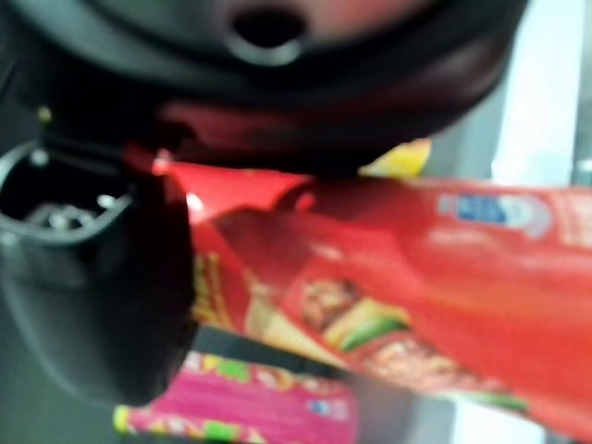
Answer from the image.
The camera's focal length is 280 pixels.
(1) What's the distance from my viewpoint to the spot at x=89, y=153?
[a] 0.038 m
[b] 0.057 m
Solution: b
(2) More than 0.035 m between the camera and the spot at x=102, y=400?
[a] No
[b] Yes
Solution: b
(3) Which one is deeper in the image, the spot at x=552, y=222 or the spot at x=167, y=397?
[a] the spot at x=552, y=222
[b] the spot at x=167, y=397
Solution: b
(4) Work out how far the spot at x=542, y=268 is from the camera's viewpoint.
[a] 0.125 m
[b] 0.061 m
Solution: b
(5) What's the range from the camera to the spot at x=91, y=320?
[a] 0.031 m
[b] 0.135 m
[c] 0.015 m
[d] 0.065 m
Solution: d
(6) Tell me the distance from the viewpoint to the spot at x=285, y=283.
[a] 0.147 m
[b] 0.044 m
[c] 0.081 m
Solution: c
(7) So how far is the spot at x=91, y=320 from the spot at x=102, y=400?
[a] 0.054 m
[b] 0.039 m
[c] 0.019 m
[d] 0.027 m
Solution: b
